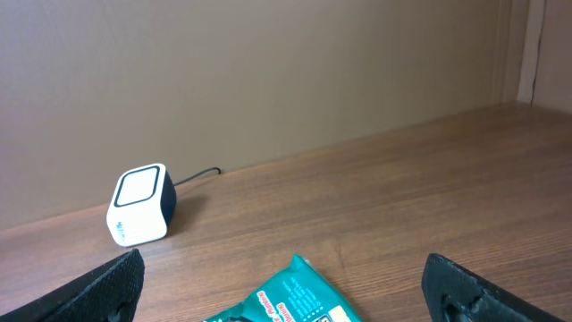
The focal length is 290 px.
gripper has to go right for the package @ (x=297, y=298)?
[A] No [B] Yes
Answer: [B] Yes
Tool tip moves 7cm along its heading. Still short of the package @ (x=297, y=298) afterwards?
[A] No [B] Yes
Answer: [B] Yes
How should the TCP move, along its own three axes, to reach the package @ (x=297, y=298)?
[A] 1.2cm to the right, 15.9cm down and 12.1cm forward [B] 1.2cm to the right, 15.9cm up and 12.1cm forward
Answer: [A] 1.2cm to the right, 15.9cm down and 12.1cm forward
